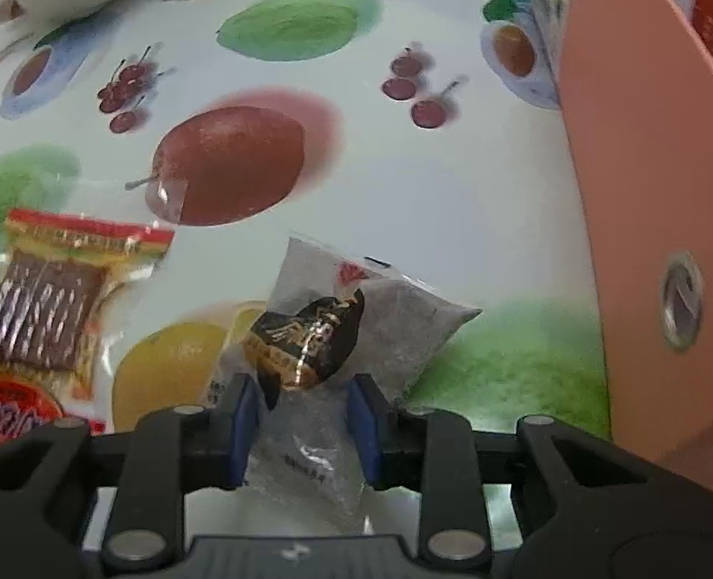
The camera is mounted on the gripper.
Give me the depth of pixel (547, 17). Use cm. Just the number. 26
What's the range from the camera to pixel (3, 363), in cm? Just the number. 20
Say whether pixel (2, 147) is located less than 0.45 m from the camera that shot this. yep
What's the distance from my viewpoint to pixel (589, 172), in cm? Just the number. 22
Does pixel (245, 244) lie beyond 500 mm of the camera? nope
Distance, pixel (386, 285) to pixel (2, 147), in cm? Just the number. 28
